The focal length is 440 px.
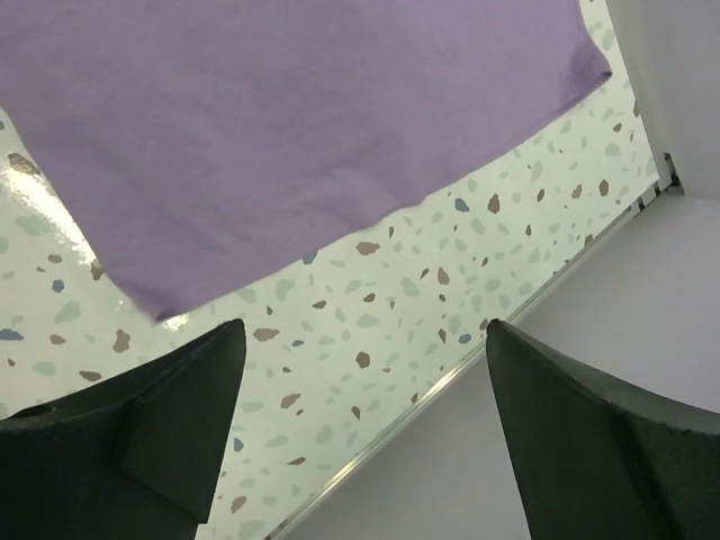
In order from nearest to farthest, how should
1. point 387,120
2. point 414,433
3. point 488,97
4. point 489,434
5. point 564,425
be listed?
point 564,425 → point 387,120 → point 488,97 → point 489,434 → point 414,433

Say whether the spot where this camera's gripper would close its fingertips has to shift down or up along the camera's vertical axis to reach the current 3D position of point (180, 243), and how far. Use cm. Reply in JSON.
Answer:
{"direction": "up", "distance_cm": 4.4}

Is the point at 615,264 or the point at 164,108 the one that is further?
the point at 615,264

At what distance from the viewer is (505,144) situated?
43.0cm

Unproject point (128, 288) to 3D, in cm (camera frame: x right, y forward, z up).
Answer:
(-18.7, 34.2, -0.9)

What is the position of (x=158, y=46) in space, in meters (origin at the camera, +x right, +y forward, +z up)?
(-0.146, 0.304, 0.160)

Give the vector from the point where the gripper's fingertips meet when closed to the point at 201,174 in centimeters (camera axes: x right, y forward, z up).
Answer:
(-12.7, 18.9, 9.6)

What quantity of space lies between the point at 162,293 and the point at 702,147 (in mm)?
584

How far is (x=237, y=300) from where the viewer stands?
376mm

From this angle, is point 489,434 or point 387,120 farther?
point 489,434

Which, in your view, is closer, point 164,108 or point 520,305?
point 164,108

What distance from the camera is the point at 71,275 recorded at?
324 mm

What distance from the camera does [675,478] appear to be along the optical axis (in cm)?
5.8

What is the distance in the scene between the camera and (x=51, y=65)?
0.285 meters

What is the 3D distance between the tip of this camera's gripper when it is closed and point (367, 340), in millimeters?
290

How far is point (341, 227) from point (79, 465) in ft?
1.105

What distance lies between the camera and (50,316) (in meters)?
0.327

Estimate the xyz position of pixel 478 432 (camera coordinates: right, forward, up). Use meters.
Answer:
(0.116, 0.467, -0.165)

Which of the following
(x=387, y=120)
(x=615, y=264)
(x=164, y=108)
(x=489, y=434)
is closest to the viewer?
(x=164, y=108)

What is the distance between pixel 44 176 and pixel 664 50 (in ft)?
1.877

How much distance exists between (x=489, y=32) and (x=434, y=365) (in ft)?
1.071

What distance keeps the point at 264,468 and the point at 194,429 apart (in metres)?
0.367

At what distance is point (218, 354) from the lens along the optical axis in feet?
0.403

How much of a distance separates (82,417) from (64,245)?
0.308 metres

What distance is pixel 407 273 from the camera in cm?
43.1

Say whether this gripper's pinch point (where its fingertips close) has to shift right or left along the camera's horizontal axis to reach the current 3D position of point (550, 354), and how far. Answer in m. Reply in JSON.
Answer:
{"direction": "right", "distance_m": 0.046}

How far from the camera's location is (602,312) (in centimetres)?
49.4
